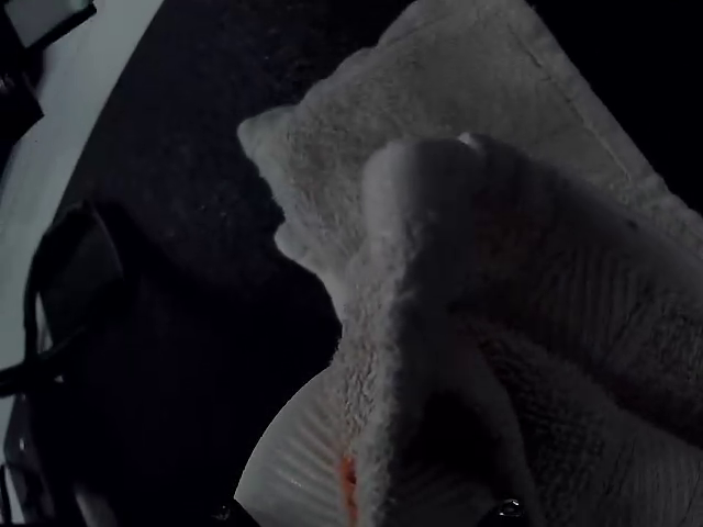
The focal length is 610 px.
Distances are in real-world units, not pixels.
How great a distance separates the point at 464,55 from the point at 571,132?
4.0cm

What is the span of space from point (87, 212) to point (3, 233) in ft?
1.054

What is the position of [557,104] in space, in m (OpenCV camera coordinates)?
(0.058, -0.050, 0.164)

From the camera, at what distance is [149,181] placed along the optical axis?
32.8 cm

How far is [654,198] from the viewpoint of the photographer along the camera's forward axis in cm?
14.6

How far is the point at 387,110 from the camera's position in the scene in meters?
0.179

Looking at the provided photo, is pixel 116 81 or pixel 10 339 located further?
pixel 10 339

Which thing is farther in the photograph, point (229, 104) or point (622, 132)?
point (229, 104)

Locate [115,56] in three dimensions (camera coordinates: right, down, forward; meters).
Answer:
(-0.193, -0.173, 0.416)

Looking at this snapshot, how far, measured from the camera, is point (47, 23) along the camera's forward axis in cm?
11.6

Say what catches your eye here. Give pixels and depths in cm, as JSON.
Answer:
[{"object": "towel", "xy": [473, 88], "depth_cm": 17.3}]

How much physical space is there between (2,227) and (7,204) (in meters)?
0.027

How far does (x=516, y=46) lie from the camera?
0.546 feet

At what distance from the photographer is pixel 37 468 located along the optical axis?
1.042 feet

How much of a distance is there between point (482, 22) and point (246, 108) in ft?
0.467

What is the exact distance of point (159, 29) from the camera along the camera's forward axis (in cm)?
35.9

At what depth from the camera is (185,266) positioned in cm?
29.1

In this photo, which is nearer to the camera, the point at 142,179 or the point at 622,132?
the point at 622,132
